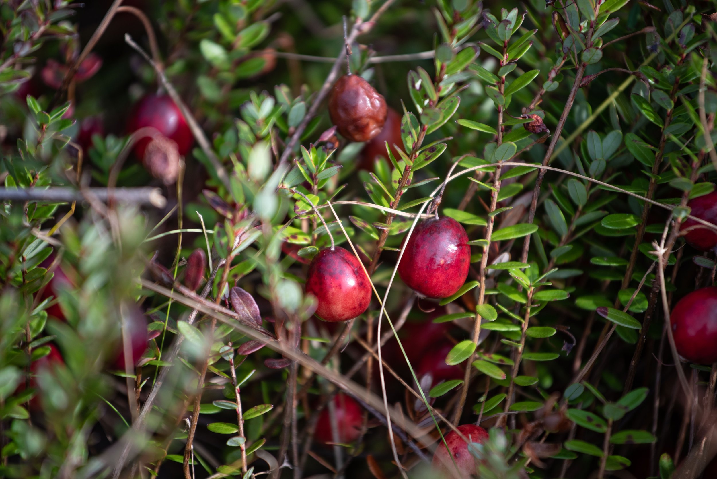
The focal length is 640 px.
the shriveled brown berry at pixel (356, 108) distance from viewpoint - 14.5 centimeters
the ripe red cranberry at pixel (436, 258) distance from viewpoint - 13.3 centimeters
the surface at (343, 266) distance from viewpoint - 13.1 centimeters
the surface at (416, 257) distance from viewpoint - 13.4 centimeters
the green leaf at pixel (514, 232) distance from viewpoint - 14.2 centimeters
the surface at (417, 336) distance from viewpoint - 16.7 centimeters
